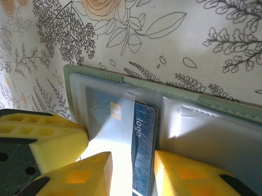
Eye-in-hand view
| delta to the blue credit card at column 143, row 139 (gripper frame) | Right: 0.6 cm, up: 0.9 cm, forward: 0.6 cm |
| delta to the pale green card holder at column 212, row 102 (gripper frame) | Right: 3.4 cm, up: 4.1 cm, back: 0.9 cm |
